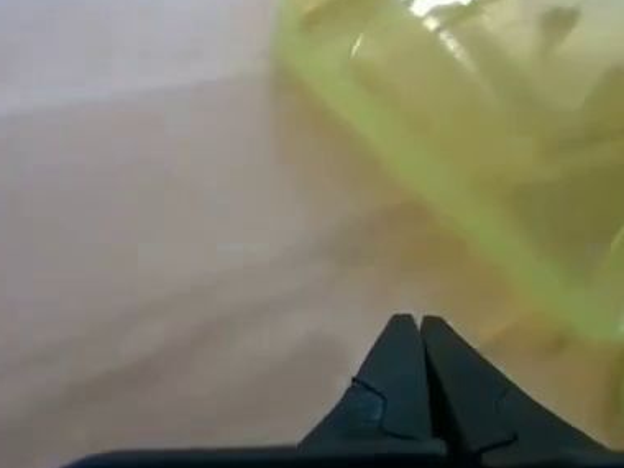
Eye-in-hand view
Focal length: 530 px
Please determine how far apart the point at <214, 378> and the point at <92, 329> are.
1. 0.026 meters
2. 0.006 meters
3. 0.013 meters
1

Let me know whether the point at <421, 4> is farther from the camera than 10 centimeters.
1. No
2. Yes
2

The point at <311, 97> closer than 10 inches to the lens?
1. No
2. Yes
2

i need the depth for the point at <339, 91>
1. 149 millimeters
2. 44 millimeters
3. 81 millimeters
1

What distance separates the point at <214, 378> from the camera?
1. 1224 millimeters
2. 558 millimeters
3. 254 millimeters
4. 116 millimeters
4

